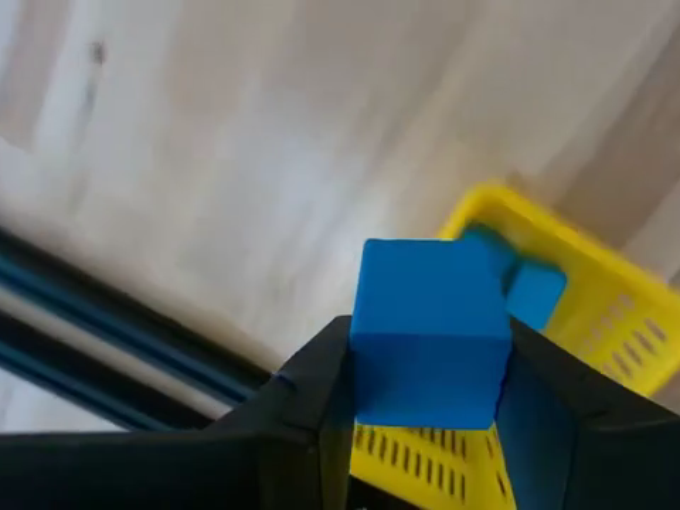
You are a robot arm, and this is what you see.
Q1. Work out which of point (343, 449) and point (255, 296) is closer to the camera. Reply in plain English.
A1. Of point (343, 449) and point (255, 296), the shallower in depth is point (343, 449).

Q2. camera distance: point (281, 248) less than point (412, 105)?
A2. No

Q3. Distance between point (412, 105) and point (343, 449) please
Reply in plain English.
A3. Measured in 3D, the distance from point (412, 105) to point (343, 449) is 164 mm.

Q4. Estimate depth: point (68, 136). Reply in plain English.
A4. The depth of point (68, 136) is 239 mm.

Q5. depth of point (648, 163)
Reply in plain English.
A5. Point (648, 163) is at a depth of 200 mm.

